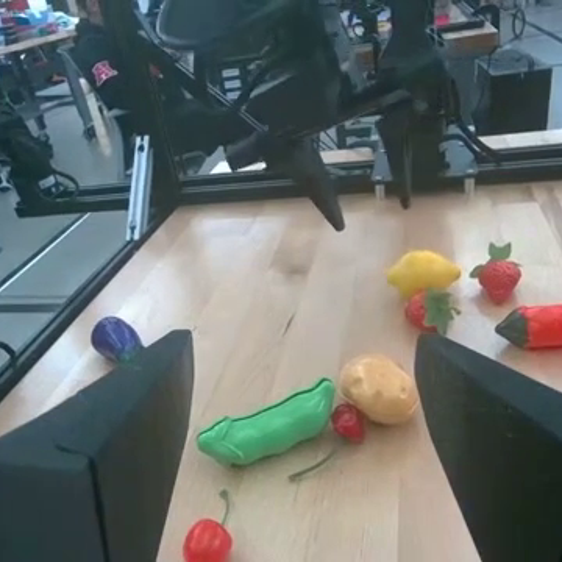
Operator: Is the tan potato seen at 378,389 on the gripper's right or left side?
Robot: right
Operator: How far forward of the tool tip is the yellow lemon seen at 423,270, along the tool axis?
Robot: roughly 0.299 m
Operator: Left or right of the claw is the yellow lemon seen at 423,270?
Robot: right
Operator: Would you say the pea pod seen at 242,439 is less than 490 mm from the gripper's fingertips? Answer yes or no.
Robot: yes
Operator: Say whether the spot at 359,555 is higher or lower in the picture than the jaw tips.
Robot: lower
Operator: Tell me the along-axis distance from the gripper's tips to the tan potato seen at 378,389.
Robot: roughly 0.177 m
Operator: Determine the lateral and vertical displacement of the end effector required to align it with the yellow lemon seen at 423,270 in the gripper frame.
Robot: right 0.124 m, down 0.086 m
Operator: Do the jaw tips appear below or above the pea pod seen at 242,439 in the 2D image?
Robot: above
